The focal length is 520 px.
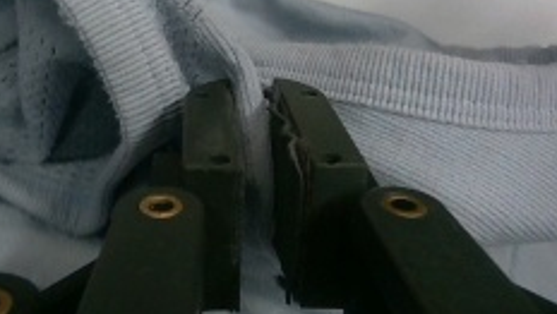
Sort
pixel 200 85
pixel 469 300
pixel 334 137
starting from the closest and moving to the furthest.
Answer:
1. pixel 469 300
2. pixel 334 137
3. pixel 200 85

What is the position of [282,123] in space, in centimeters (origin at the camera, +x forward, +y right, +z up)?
(9.6, 0.0, 0.6)

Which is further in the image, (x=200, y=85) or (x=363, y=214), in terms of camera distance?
(x=200, y=85)

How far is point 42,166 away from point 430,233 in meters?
0.100

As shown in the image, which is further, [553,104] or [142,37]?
[553,104]

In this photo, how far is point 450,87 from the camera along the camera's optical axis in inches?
4.45

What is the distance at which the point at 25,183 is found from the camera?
0.121m

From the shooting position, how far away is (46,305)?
6.2 centimetres

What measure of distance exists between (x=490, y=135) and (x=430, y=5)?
0.143 metres

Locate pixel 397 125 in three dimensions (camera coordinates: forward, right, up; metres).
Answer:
(0.116, 0.025, 0.007)

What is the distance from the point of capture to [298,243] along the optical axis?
0.085 m

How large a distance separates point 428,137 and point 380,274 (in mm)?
54

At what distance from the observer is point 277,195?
9.6cm

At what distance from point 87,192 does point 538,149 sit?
0.104 m

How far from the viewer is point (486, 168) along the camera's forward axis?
120 mm

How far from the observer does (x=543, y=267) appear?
21.1 cm

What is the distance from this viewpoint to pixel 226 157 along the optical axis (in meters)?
0.083

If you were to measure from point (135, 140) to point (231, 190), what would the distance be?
0.032 meters

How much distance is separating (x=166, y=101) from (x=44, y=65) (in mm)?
40

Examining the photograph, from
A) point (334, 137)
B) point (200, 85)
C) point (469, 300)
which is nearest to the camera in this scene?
point (469, 300)

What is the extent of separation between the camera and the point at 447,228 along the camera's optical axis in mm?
73

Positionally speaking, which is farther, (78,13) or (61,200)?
(61,200)

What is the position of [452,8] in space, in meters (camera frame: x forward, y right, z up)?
(0.249, 0.079, 0.069)
